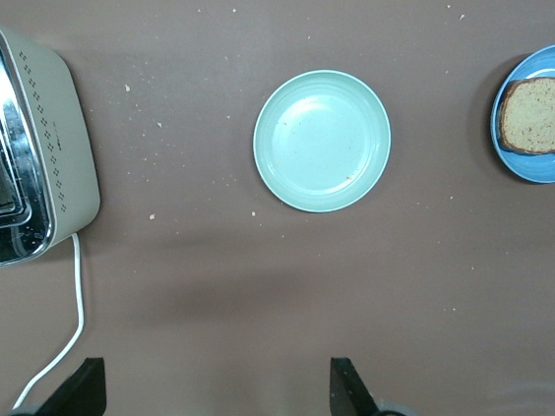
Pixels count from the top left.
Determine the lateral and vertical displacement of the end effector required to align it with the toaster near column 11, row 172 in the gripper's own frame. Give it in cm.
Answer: left 21.5, up 9.2
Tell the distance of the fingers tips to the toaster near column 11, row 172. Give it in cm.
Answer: 31.6
